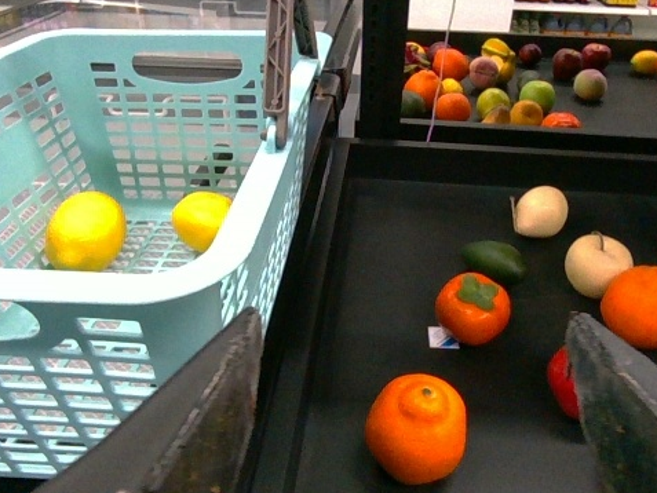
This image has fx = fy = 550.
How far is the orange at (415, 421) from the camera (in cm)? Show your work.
Actual span ≈ 9.1 cm
Edge pixels: (415, 373), (415, 484)
Span in the image = 484 - 373 = 111 px
Depth = focal length * actual span / span in the image = 550 * 9.1 / 111 = 45.1 cm
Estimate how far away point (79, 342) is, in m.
0.223
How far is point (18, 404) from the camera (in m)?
0.257
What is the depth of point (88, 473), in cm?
6.2
